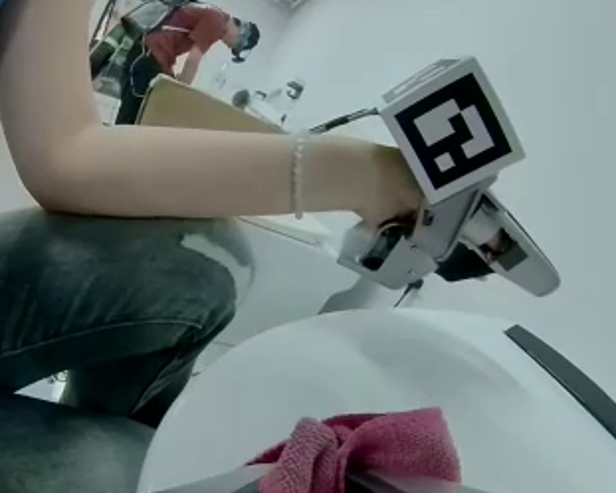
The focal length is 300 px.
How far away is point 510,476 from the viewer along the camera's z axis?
0.453ft

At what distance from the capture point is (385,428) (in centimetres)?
8.5

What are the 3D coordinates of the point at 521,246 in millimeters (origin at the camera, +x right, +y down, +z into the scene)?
(159, -6, 194)

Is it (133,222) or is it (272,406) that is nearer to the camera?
(272,406)

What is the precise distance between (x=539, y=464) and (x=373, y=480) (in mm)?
205

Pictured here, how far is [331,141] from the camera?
216 mm

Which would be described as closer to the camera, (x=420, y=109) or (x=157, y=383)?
(x=420, y=109)

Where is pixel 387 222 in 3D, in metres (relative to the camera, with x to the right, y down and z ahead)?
(0.062, -0.020, 0.234)

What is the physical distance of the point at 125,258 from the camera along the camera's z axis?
21.6cm

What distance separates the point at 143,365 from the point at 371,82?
5.311 ft

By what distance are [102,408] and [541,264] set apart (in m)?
0.465

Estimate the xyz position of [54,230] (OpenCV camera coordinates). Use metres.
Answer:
(-0.206, -0.022, 0.207)

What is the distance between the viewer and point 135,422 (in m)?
0.283

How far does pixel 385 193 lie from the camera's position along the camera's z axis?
0.708ft

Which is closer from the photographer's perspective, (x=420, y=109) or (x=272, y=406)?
(x=272, y=406)

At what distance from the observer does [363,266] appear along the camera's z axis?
0.252 metres

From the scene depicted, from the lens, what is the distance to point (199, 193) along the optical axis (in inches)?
8.59

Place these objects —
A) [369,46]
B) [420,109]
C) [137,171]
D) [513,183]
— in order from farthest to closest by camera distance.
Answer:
1. [369,46]
2. [513,183]
3. [137,171]
4. [420,109]

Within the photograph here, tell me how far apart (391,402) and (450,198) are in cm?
14.2

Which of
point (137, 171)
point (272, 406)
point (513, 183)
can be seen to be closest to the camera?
point (272, 406)

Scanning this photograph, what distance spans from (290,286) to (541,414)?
67.2cm

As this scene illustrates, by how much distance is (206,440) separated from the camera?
112mm

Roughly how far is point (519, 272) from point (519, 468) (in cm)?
15.1
